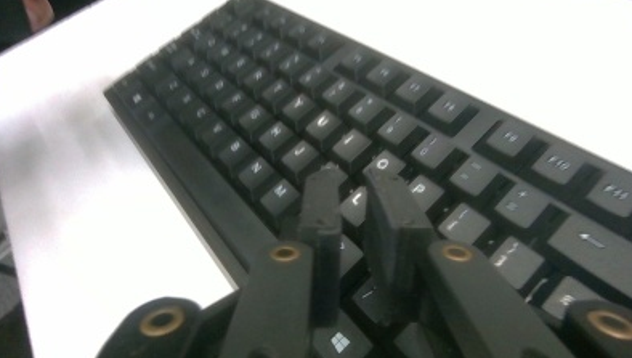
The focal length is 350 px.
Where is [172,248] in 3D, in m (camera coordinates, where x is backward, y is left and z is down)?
(-0.172, 0.070, 0.034)

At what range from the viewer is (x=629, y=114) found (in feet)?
0.50

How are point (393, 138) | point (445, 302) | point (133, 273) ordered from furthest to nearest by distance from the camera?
point (133, 273) > point (393, 138) > point (445, 302)

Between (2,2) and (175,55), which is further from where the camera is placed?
(175,55)

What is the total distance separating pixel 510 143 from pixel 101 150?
0.766ft

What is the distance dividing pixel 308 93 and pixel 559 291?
13.3 cm

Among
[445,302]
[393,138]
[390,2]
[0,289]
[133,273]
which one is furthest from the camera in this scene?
[0,289]

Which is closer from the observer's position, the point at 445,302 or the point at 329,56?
the point at 445,302

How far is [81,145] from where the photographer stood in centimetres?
23.4

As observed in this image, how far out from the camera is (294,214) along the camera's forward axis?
14.0 cm

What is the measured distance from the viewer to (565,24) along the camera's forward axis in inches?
7.47

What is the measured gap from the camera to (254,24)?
0.23 m

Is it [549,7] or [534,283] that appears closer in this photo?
[534,283]

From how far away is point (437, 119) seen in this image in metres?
0.15

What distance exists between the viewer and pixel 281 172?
16.1 centimetres

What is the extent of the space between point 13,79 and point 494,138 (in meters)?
0.38

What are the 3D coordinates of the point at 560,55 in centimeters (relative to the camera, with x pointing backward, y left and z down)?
(-17.9, -12.9, -6.5)

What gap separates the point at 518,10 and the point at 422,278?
8.17 inches

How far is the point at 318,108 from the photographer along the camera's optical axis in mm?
170

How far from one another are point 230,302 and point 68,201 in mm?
193

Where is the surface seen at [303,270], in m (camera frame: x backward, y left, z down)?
(-0.065, 0.002, 0.017)

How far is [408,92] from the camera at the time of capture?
0.522ft

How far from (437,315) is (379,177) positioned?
43 millimetres
